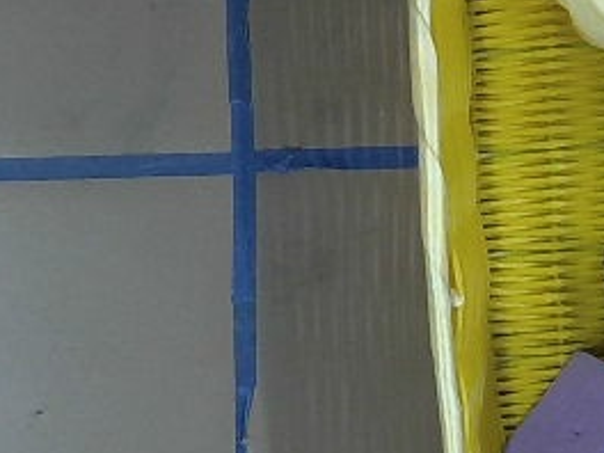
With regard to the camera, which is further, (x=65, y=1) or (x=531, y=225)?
(x=531, y=225)

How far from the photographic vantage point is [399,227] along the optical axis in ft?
1.54

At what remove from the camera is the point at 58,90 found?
442 mm

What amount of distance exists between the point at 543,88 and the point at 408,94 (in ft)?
0.19

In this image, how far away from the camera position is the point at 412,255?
471mm

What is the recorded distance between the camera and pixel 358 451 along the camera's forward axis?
0.48 meters

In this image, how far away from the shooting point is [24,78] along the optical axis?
0.44 m

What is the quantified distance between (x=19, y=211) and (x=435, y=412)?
0.671ft

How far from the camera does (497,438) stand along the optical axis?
0.46m

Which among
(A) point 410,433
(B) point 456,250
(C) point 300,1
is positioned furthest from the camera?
(A) point 410,433

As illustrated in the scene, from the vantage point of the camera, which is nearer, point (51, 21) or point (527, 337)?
point (51, 21)

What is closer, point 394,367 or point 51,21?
point 51,21

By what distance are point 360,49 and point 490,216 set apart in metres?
0.09

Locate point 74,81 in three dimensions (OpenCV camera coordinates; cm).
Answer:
(-9.6, -6.1, 44.3)

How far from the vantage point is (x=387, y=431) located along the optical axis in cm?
48.1

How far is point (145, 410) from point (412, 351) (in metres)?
0.12

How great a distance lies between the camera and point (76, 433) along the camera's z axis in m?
0.47

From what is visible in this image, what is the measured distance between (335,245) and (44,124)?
5.33 inches

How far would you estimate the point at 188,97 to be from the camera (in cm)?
44.9

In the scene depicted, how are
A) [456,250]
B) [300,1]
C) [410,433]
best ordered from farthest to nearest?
[410,433] → [300,1] → [456,250]

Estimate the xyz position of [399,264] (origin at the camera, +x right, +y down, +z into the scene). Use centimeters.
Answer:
(4.2, 1.7, 47.0)

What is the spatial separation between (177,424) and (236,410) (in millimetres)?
27

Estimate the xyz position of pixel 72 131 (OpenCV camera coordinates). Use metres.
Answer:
(-0.098, -0.040, 0.445)
